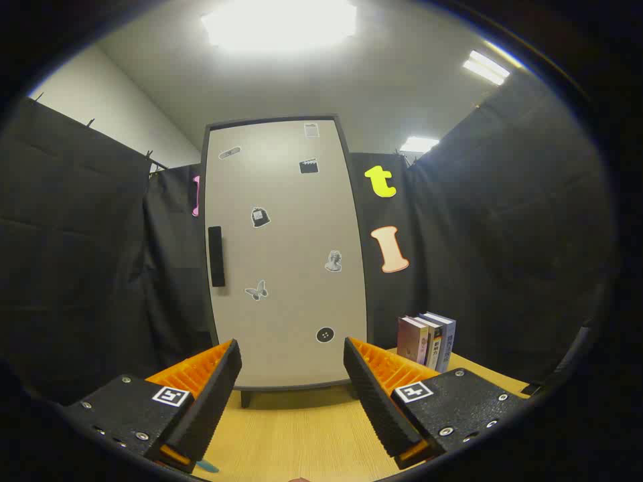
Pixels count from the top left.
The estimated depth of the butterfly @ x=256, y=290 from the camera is 44.0 centimetres.
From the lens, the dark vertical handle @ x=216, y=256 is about 42.6 centimetres away.
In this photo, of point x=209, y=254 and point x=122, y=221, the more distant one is point x=122, y=221.
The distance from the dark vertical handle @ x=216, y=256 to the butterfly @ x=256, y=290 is 12.1 centimetres.
